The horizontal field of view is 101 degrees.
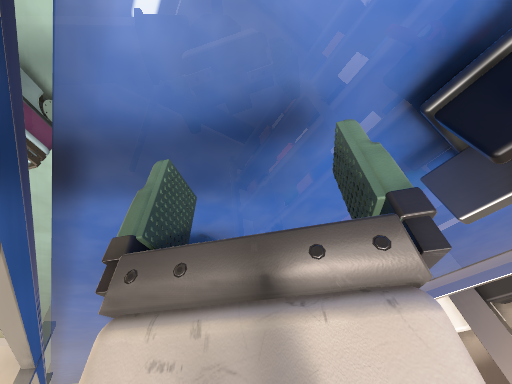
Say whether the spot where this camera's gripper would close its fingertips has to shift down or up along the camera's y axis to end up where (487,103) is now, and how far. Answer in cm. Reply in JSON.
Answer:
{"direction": "up", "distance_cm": 4.2}

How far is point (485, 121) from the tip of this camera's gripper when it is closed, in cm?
15.4

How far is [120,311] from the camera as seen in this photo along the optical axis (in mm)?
63

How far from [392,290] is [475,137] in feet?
0.508

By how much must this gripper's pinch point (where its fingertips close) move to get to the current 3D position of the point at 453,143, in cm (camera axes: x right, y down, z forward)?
(18.5, -2.9, 6.6)

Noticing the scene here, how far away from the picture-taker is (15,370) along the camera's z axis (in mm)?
3107

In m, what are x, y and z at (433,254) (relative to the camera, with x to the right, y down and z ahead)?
(0.053, 0.019, 0.062)

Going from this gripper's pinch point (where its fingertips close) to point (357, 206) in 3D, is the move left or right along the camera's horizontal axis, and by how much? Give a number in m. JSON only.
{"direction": "right", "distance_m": 0.048}

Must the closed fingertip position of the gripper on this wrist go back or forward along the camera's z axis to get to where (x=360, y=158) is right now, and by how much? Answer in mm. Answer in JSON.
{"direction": "back", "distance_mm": 41}

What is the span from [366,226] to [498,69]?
17.6 centimetres

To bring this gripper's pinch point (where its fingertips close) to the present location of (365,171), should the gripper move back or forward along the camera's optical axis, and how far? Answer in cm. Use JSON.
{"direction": "back", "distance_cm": 4.6}

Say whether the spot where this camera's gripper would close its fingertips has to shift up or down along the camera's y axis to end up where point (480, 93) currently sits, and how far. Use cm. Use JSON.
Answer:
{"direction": "up", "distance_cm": 5.1}

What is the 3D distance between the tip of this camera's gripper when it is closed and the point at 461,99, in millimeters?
160

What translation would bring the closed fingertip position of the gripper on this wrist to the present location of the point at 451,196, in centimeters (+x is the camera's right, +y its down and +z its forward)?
(18.5, 2.1, 6.8)

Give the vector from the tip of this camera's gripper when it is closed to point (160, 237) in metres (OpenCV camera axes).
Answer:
(-0.046, 0.038, -0.029)

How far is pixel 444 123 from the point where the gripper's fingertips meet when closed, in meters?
0.150

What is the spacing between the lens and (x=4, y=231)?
0.187 metres

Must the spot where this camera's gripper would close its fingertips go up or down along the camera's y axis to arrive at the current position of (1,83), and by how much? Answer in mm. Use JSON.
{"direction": "up", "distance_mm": 49}

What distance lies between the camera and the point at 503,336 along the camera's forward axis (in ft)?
2.535

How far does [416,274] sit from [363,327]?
19 millimetres
